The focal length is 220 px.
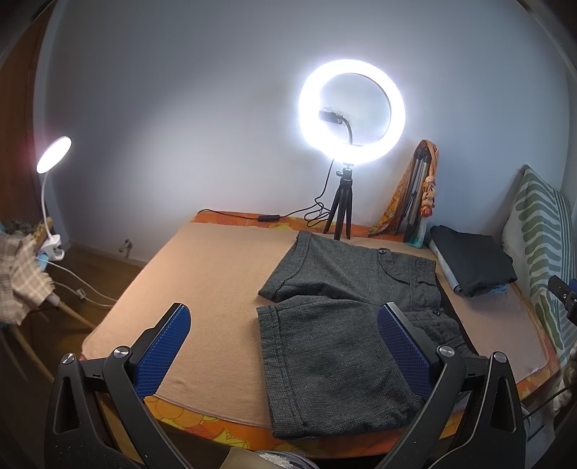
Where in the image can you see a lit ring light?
(352, 112)

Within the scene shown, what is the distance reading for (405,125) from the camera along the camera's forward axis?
0.507m

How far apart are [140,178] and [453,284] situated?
3.525ft

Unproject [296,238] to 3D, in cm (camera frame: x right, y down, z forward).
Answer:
(3.3, -0.6, 57.8)

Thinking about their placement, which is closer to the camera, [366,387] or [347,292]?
[366,387]

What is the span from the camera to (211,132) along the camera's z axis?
1.918ft

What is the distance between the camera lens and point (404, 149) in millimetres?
545

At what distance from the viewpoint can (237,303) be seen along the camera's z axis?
15.93 inches

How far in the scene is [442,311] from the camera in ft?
1.177

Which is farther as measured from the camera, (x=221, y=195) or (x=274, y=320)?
(x=221, y=195)

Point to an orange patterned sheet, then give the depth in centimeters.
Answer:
(202,422), 20.1 centimeters

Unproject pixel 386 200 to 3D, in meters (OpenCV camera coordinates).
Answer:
(0.324, -0.128, 0.640)

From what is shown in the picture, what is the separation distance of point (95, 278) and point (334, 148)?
1.242 meters

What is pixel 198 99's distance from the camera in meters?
0.528

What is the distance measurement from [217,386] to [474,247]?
0.708 meters

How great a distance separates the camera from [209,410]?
0.226 metres

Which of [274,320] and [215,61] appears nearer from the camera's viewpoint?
[274,320]

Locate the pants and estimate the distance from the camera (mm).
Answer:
(332, 346), 305 mm

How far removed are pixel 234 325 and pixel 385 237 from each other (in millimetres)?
514

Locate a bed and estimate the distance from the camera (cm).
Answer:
[224,267], 49.1 cm

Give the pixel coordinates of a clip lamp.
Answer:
[54,155]

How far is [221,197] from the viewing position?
0.699 metres
